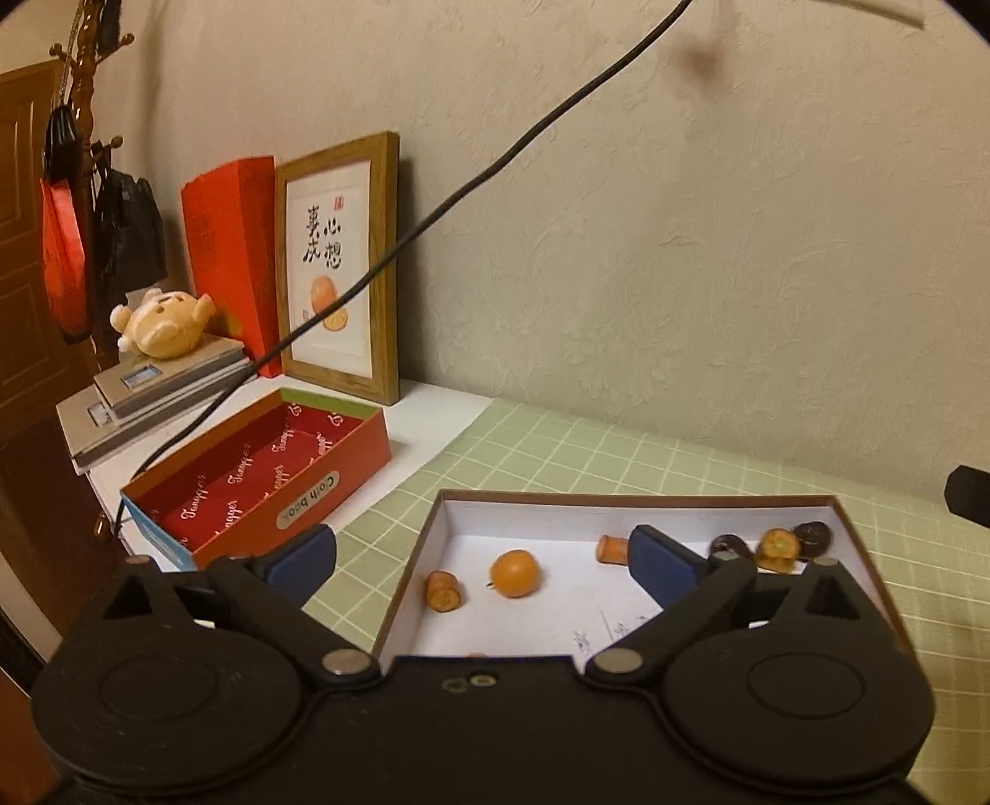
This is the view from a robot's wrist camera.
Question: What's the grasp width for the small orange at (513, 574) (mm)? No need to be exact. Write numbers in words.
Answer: thirty-three millimetres

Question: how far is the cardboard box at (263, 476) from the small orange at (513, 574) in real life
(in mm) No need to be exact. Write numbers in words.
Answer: three hundred one millimetres

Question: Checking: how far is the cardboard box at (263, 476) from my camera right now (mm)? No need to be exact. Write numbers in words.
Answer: four hundred forty-seven millimetres

